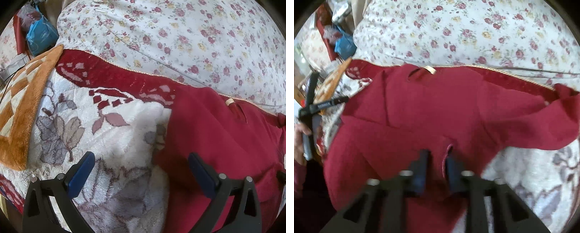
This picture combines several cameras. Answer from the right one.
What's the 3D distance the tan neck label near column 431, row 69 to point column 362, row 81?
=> 37.8 cm.
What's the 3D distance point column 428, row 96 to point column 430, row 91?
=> 1.3 cm.
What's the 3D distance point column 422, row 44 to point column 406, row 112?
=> 27.9 cm.
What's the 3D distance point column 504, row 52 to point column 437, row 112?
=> 25.0 cm.
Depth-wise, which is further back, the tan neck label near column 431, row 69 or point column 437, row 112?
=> The tan neck label near column 431, row 69.
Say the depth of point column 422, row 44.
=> 30.6 cm.
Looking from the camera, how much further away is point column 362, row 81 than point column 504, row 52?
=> 21.9 cm.
